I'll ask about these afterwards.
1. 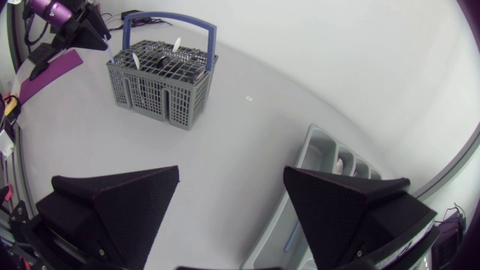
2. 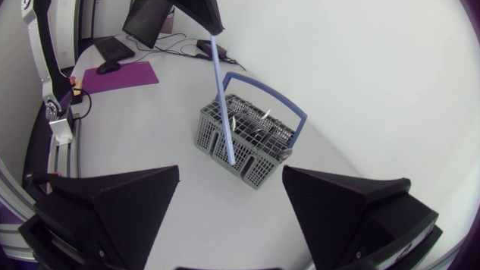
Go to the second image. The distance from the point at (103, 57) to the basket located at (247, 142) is 91.6 cm.
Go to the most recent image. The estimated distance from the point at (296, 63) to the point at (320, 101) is 22.4 cm.
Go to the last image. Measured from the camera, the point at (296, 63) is 76.2 cm away.
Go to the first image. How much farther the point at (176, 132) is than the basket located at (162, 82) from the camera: 7.0 cm.
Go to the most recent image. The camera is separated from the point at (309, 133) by 72.0 cm.
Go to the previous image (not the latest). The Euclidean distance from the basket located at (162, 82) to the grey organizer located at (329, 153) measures 40.1 cm.
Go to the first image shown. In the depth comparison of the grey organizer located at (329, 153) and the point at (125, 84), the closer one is the point at (125, 84).
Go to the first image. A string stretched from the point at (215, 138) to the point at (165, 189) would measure 27.6 cm.
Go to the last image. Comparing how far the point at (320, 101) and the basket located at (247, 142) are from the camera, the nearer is the basket located at (247, 142).
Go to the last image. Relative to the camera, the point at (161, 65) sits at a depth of 76.2 cm.
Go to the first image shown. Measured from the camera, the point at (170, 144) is 32.4 cm away.
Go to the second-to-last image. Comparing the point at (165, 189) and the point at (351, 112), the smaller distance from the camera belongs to the point at (165, 189).
